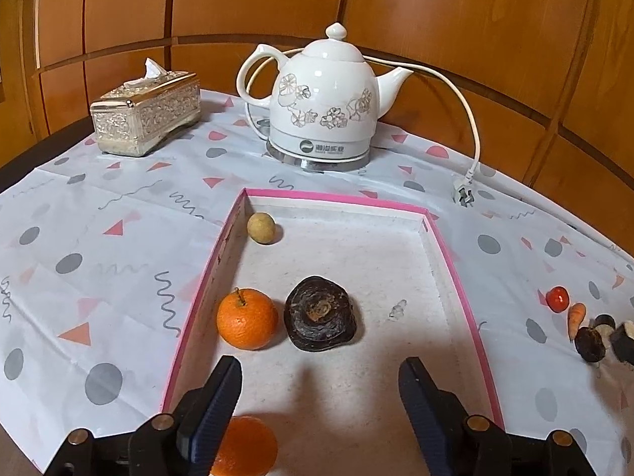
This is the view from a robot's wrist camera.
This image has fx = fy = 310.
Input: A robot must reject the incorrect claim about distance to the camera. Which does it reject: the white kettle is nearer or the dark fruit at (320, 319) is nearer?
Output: The white kettle is nearer
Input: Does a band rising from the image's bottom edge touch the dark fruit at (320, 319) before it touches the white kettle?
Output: Yes
